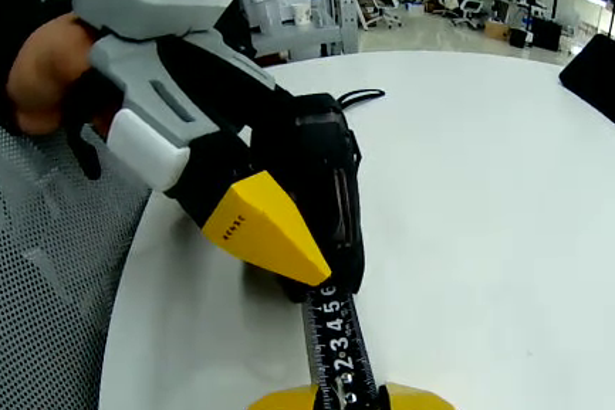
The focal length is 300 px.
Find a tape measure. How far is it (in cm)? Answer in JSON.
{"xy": [338, 358], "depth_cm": 11.6}
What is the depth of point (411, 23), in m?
3.298
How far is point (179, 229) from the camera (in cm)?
20.0
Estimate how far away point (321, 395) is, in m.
0.101
